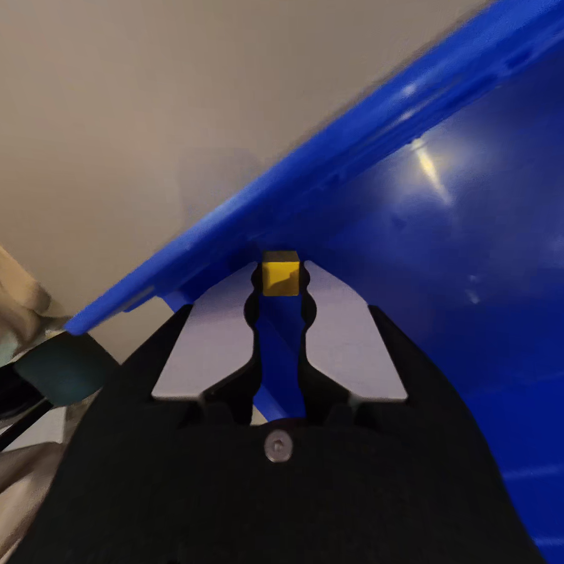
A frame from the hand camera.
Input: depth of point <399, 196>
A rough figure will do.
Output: Looking through the camera, point <399, 196> is about 13 centimetres away.
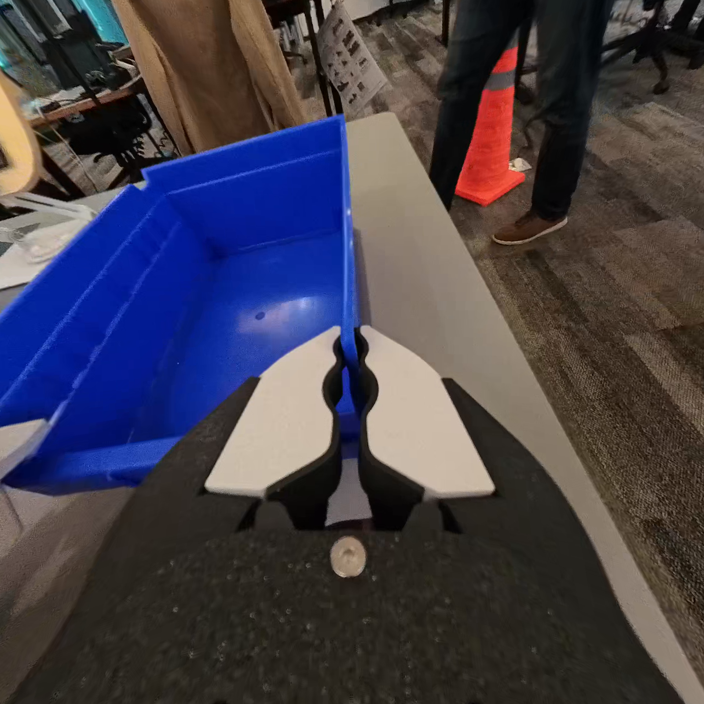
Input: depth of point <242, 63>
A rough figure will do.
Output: Looking through the camera, point <242, 63> is about 131 centimetres away.
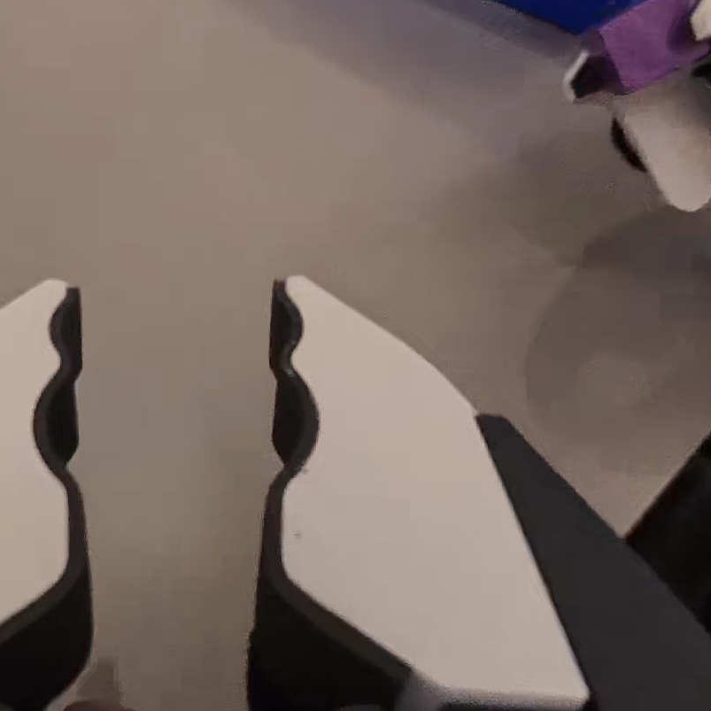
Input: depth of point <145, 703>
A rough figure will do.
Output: Looking through the camera, point <145, 703> is about 18 centimetres away.
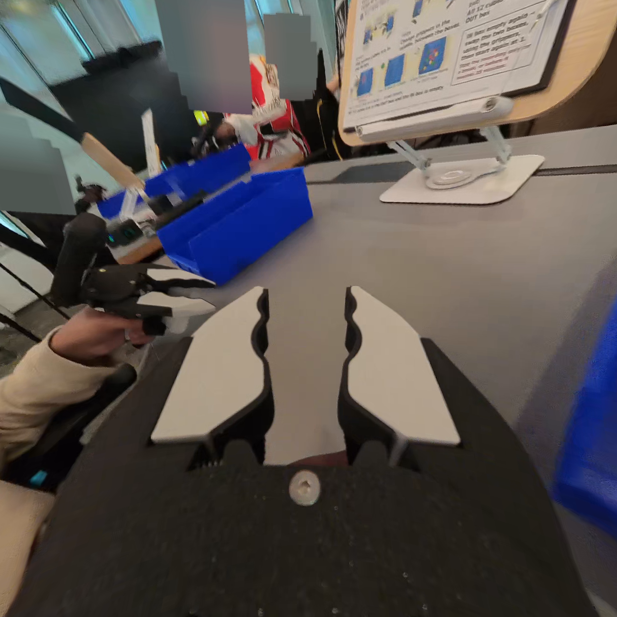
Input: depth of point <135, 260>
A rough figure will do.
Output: Looking through the camera, point <135, 260> is about 77 centimetres away.
